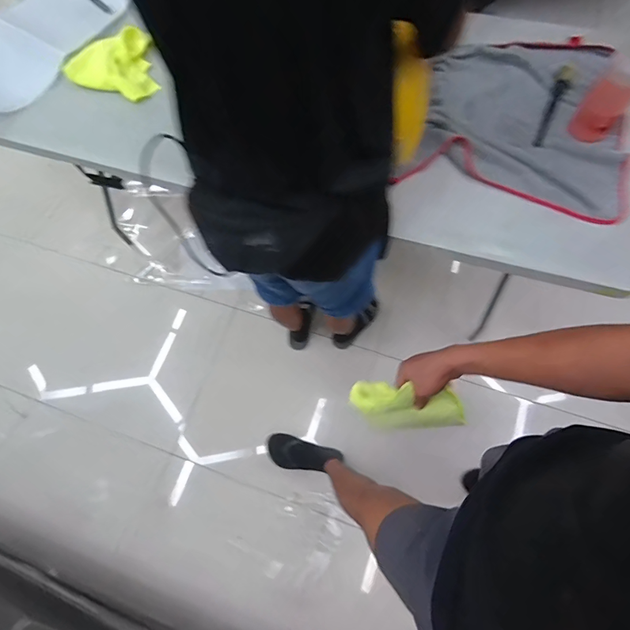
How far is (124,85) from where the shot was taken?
1007 millimetres

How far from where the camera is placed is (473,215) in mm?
835

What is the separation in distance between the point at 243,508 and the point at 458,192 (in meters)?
1.188

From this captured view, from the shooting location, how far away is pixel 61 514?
4.968ft

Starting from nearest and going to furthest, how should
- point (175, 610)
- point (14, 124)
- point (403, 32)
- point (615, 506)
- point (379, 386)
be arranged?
1. point (615, 506)
2. point (403, 32)
3. point (379, 386)
4. point (14, 124)
5. point (175, 610)

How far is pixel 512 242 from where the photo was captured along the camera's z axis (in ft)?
2.666

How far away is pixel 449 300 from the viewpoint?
1421 mm

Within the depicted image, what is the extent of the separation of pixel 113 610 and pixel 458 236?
1263 millimetres

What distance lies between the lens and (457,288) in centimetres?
139.1

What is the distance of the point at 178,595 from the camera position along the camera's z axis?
1217mm

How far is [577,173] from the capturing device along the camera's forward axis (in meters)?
0.818

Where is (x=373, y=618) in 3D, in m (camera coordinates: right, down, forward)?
(0.182, 0.945, 1.183)

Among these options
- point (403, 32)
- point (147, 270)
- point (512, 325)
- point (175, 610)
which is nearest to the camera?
point (403, 32)

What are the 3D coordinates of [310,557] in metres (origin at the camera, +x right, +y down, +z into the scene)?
(-0.014, 0.799, 1.252)

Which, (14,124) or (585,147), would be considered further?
(14,124)

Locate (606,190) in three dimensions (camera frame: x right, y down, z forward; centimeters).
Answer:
(61.1, -26.1, 79.7)

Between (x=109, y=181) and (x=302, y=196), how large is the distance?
778 mm

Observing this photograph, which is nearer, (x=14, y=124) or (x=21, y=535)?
(x=14, y=124)

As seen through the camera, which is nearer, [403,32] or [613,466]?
[613,466]

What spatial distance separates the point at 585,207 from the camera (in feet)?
2.616

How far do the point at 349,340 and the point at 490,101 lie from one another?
90.2cm

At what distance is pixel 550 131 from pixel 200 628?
5.539 feet

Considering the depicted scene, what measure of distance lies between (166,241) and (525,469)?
63.51 inches
